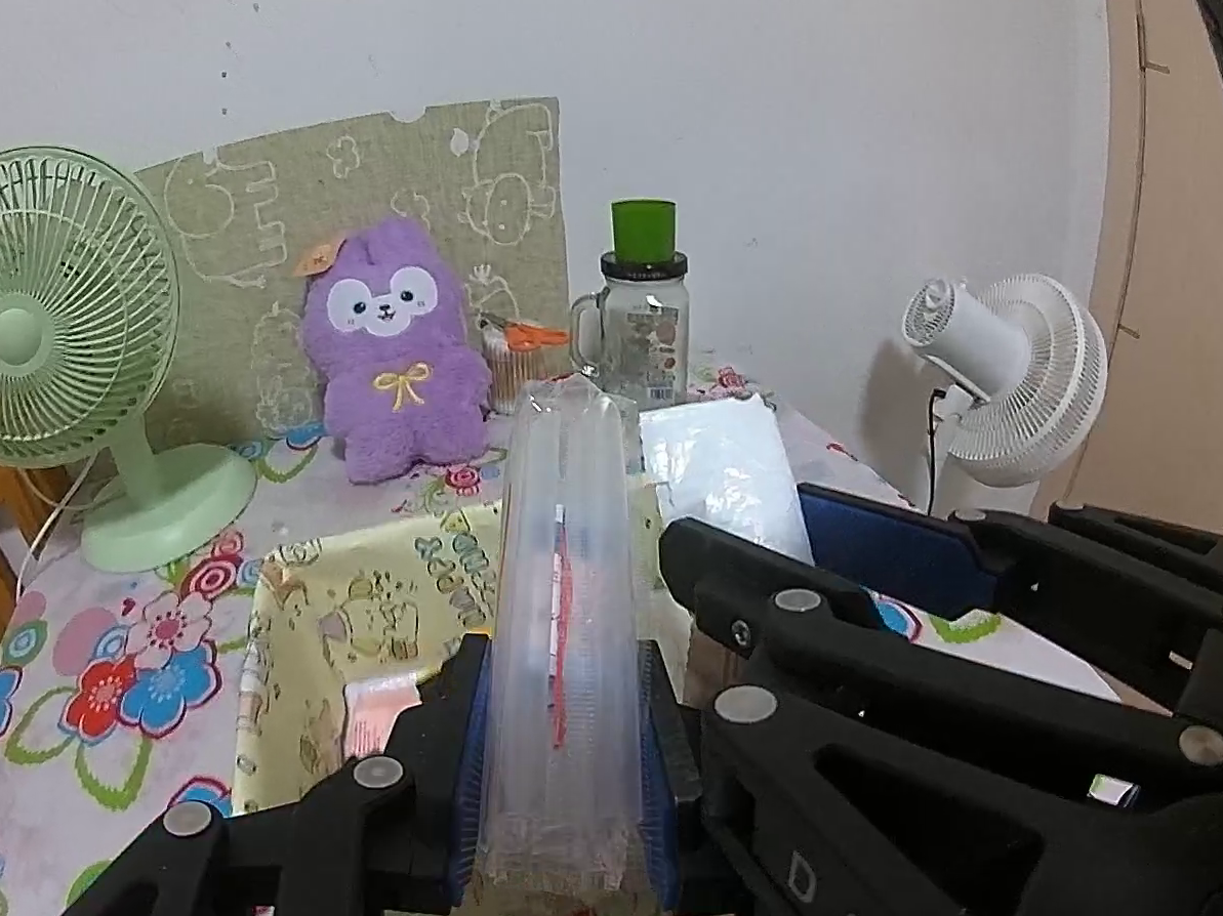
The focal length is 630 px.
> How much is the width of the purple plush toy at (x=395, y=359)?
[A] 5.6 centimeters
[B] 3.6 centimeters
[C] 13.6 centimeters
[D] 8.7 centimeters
C
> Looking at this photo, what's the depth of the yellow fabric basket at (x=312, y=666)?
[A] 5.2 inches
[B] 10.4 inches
B
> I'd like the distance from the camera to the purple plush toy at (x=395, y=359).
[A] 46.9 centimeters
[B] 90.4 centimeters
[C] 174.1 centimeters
A
